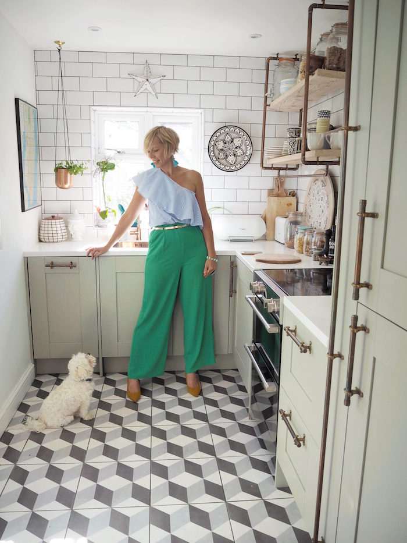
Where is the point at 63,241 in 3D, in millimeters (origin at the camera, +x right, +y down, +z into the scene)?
(-1060, -229, 3543)

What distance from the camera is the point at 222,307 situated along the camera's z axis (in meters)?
3.29

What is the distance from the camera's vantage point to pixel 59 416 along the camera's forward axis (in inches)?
103

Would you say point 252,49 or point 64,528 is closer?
point 64,528

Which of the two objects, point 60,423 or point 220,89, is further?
point 220,89

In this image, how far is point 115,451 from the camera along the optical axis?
2.43m

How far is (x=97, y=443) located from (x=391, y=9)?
2308mm

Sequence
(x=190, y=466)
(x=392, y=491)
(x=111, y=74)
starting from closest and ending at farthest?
(x=392, y=491), (x=190, y=466), (x=111, y=74)

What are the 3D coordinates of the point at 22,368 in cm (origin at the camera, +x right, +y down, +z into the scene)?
(-118, 63, 305)

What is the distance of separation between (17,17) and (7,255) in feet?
4.55

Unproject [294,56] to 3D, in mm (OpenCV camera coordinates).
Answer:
(663, -1568, 3406)

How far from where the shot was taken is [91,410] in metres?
2.84

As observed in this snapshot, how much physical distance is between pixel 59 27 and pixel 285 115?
1.73 metres

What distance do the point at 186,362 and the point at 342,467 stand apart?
1.78 m

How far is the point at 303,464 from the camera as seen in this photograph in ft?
5.83

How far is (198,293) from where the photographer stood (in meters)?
2.97

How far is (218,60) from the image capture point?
3531 mm

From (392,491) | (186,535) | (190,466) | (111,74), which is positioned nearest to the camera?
(392,491)

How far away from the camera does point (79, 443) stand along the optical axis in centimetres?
250

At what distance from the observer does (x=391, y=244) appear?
1117 mm

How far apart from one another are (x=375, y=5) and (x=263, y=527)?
1.87m

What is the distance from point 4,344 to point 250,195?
2.12 metres
